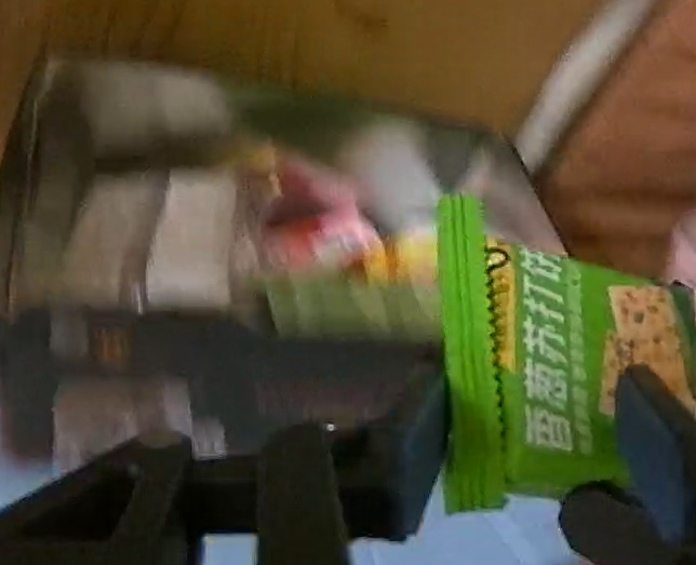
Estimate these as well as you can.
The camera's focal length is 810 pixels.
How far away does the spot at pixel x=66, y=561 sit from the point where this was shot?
2.9 inches.
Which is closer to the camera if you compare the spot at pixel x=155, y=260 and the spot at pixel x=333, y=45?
The spot at pixel x=155, y=260.
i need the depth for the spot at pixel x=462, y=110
14.5 inches.
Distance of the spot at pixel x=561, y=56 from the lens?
13.9 inches.
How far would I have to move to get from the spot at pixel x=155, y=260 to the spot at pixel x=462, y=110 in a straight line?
7.6 inches.
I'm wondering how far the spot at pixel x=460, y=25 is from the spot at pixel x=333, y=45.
2.2 inches.
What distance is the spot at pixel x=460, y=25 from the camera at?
12.7 inches.
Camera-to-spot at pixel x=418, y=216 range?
11.4 inches.
